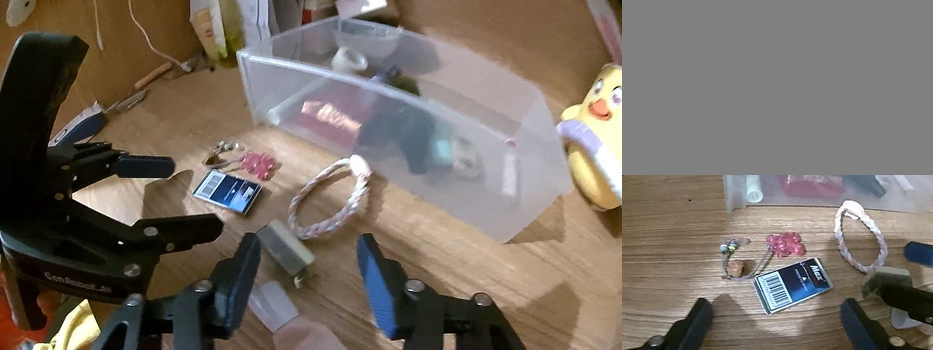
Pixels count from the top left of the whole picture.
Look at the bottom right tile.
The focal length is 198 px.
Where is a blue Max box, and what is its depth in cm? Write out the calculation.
Location: (792, 286)
Opposite edges: (785, 266), (800, 303)
Size in pixels = √((800 − 785)² + (303 − 266)²) = 40 px
True size ≈ 2.8 cm
Depth = focal length × true size / size in pixels = 198 × 2.8 / 40 = 13.9 cm
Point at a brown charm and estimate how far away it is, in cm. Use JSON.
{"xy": [736, 267], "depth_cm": 13.7}
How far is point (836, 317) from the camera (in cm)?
12.9
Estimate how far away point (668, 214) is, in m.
0.165
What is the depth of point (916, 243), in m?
0.134
